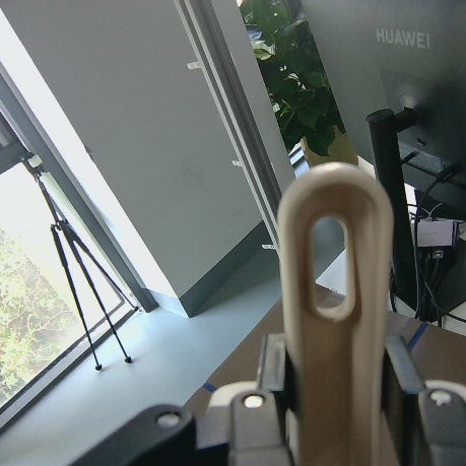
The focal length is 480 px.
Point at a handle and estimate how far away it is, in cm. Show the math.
Position in the image: (335, 344)
Endpoints: (284, 324), (384, 324)
Apparent size = 384 − 284 = 100 px
Real size ≈ 2.9 cm
Distance = focal length × real size ÷ apparent size = 480 × 2.9 ÷ 100 = 13.9 cm
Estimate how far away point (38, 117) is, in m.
1.643
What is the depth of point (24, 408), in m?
1.898
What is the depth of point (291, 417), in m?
0.147
